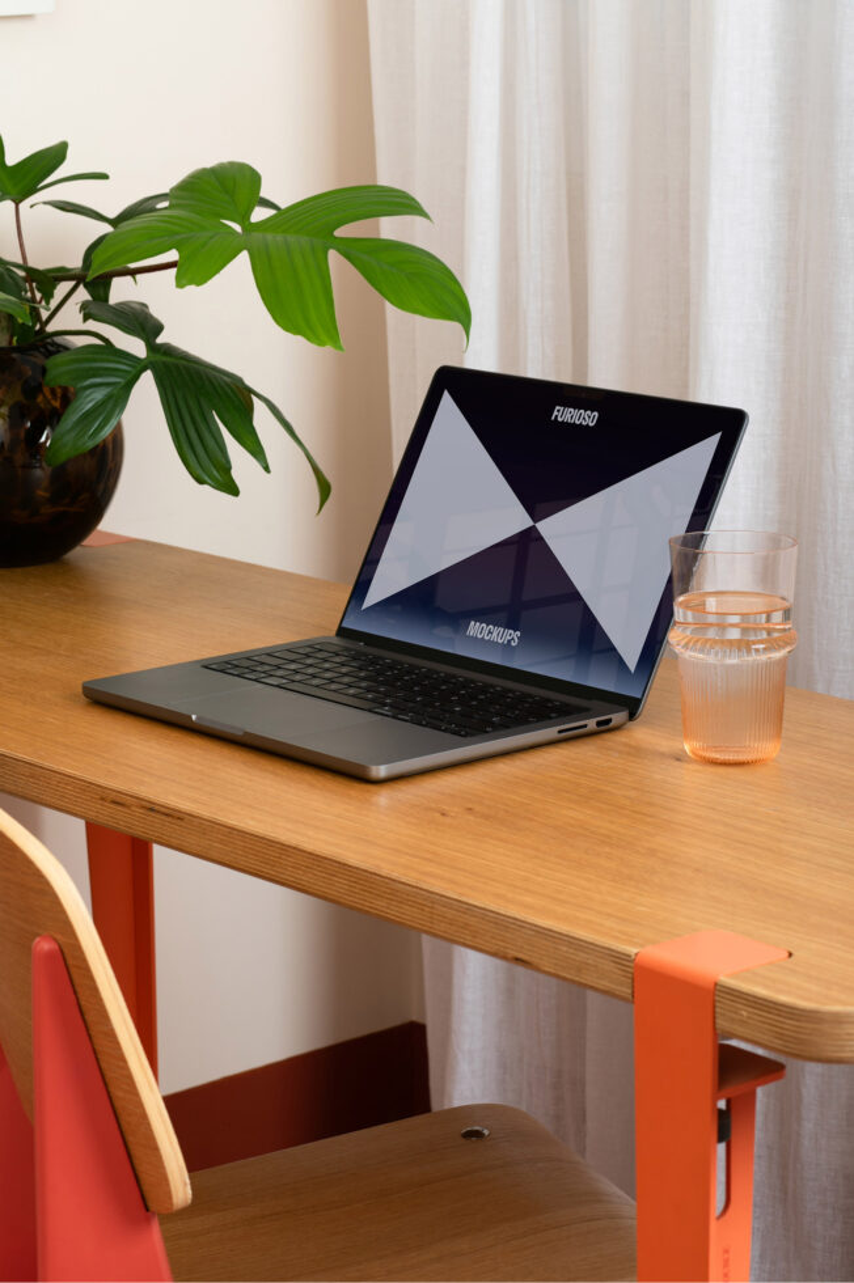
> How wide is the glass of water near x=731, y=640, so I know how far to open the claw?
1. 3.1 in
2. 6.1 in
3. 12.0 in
1
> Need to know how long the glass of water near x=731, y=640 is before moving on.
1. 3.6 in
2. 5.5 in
2
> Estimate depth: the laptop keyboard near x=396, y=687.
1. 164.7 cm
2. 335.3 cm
1
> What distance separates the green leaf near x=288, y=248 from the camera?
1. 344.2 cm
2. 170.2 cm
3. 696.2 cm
2
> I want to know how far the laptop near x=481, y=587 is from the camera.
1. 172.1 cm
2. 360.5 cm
1
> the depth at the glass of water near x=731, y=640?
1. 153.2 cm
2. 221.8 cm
1
